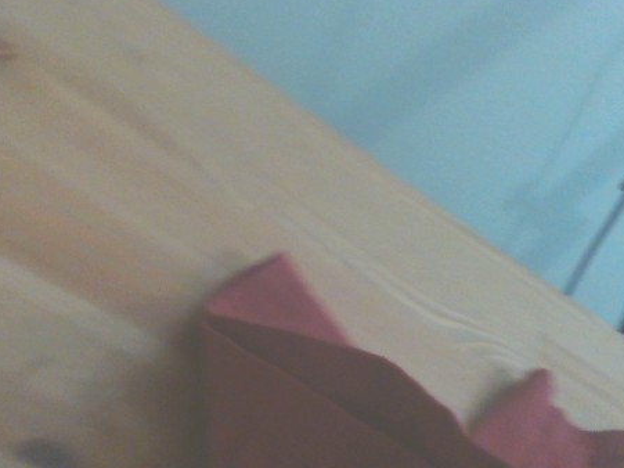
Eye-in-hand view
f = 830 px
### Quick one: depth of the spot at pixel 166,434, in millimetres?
I'd say 272 millimetres.

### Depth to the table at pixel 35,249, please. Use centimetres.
The camera is 28.5 centimetres from the table at pixel 35,249.

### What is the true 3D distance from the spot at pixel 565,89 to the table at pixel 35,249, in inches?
Estimated: 23.4 inches.

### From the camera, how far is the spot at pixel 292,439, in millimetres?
That's 278 millimetres.

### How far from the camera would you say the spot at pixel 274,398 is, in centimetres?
28.8 centimetres from the camera.

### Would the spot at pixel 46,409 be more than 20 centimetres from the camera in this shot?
Yes

